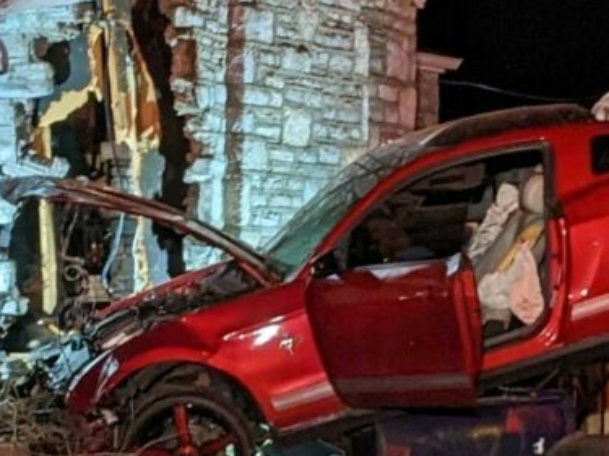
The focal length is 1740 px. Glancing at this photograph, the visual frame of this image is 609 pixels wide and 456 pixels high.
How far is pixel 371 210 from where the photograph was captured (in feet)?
30.8

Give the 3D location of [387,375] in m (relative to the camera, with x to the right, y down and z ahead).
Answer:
(0.42, 0.74, 8.76)

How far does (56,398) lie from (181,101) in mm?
3704

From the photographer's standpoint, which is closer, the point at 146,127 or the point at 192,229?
the point at 192,229

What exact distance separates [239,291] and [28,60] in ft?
11.0

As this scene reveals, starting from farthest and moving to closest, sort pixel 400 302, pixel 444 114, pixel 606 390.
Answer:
1. pixel 444 114
2. pixel 606 390
3. pixel 400 302

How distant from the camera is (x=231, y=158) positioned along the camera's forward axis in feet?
43.3

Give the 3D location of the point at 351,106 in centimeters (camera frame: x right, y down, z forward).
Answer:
(40, -102, 1466)

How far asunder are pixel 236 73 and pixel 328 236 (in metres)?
4.13

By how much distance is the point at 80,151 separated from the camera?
12295mm

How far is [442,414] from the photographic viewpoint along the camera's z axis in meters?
8.86

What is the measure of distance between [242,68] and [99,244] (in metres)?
2.04

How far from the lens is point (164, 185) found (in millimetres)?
12850

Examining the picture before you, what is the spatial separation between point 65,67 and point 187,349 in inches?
145

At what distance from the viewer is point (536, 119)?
9.65m

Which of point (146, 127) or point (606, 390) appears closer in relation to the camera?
point (606, 390)

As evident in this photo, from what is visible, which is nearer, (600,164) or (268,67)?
(600,164)

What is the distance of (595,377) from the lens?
1048 cm

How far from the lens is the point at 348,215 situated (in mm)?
9397

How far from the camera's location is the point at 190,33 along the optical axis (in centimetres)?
1284

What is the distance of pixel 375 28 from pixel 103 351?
6179 mm

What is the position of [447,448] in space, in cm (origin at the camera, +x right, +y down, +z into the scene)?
(72, 112, 881)

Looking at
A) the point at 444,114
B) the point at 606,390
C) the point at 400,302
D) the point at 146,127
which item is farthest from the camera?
the point at 444,114
